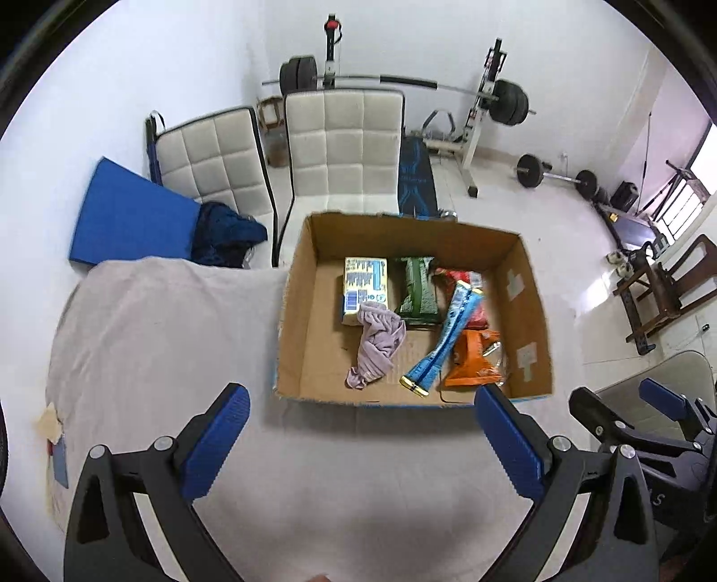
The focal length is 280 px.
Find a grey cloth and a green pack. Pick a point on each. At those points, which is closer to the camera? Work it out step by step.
Grey cloth: at (384, 328), depth ≈ 33.8 cm
Green pack: at (419, 308), depth ≈ 39.0 cm
Compare the depths: 33.8 < 39.0
Closer: grey cloth
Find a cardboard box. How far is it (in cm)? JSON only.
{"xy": [317, 348], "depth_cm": 39.1}
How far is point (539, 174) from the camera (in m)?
1.53
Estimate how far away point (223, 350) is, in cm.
38.4
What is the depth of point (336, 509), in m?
0.29
